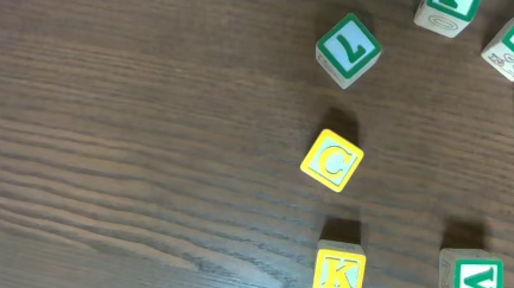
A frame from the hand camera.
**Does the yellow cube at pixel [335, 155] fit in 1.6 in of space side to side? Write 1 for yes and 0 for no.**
1

